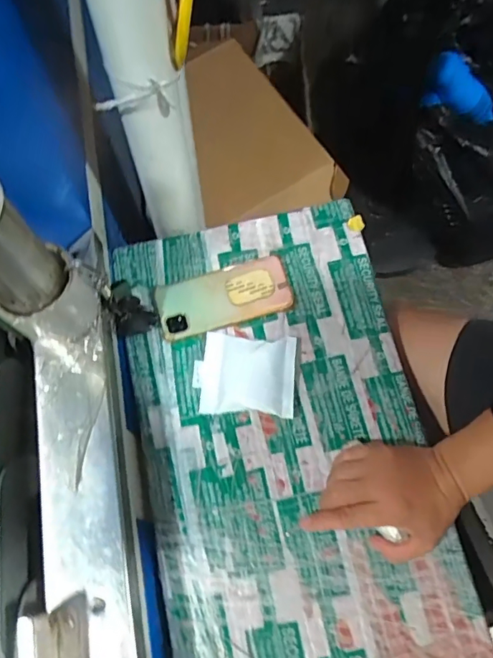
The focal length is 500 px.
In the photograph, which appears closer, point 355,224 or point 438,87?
point 355,224

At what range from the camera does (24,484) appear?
52.4cm

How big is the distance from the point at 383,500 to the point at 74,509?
301 millimetres

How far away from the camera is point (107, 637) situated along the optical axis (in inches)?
16.88

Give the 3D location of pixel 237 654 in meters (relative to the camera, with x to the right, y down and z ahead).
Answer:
(-0.009, 0.329, 0.481)

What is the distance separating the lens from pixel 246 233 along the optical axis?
667mm

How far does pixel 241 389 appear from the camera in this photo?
0.575 meters

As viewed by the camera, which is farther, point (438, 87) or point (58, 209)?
point (438, 87)

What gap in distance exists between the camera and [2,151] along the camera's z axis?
54.0cm

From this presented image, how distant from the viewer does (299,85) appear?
1.279 m

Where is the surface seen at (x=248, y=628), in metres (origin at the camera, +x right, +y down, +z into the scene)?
(0.002, 0.306, 0.487)

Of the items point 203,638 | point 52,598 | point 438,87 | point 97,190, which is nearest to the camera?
point 52,598

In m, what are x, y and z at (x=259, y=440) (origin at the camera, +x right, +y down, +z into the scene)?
(0.014, 0.129, 0.562)

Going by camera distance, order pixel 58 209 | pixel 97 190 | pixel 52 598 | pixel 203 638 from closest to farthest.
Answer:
pixel 52 598, pixel 203 638, pixel 58 209, pixel 97 190

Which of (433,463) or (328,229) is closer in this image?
(433,463)

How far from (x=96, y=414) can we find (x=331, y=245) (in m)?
0.356

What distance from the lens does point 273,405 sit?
0.565 m

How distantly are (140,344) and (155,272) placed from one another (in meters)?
0.098

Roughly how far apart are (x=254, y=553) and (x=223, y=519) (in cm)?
4.7

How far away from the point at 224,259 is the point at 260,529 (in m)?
0.334

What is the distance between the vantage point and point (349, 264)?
2.110 ft

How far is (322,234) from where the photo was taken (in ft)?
2.183

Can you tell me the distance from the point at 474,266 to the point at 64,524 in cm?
125.2
